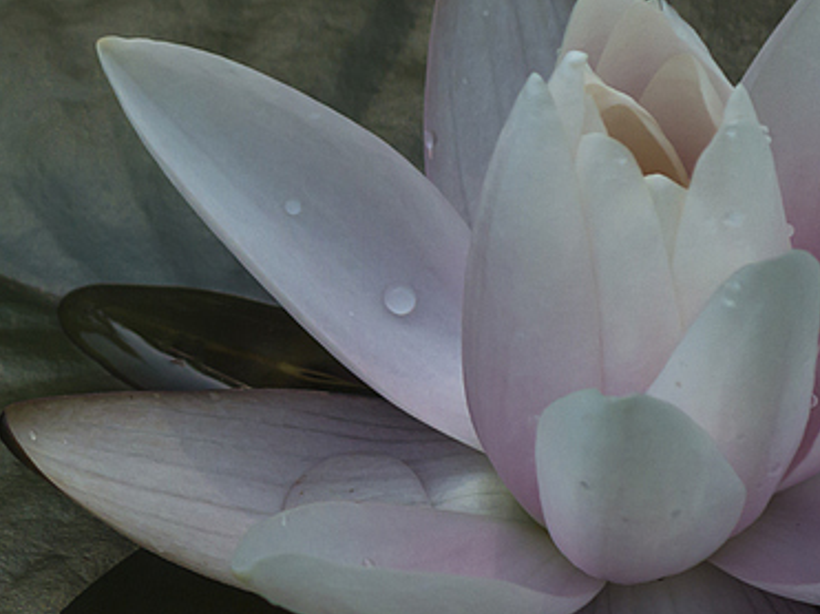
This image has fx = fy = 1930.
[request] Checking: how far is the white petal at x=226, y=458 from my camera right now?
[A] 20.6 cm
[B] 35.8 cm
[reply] [A]
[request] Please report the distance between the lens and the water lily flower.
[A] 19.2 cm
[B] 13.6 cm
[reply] [A]
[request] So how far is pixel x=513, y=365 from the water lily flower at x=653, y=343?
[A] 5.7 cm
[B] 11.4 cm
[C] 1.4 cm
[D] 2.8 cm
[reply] [C]
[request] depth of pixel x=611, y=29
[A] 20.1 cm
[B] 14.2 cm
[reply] [A]
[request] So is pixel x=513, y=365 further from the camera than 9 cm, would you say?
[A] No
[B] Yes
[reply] [B]
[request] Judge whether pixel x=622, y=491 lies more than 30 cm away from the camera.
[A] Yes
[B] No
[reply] [B]
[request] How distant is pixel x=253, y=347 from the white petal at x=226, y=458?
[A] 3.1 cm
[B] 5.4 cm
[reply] [A]
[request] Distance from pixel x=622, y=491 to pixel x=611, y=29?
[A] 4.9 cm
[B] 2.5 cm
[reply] [A]
